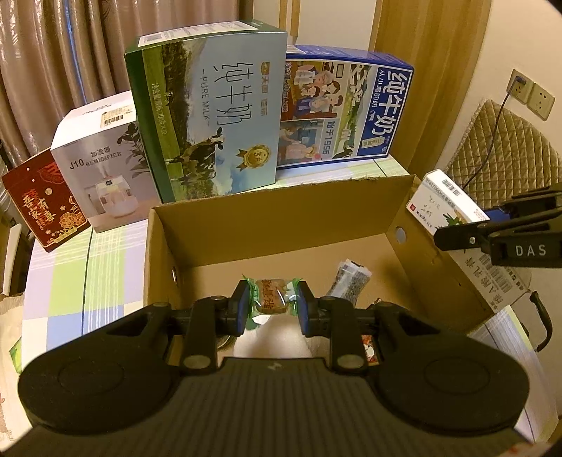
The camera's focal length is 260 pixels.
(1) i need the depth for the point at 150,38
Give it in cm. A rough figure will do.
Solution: 25 centimeters
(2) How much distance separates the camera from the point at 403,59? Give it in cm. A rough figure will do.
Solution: 48 centimeters
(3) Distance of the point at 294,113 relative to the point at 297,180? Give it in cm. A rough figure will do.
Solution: 13 centimeters
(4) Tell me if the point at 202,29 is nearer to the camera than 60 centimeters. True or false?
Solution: true
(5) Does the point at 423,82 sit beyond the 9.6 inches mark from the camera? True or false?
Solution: true
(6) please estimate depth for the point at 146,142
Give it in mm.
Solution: 307 millimeters
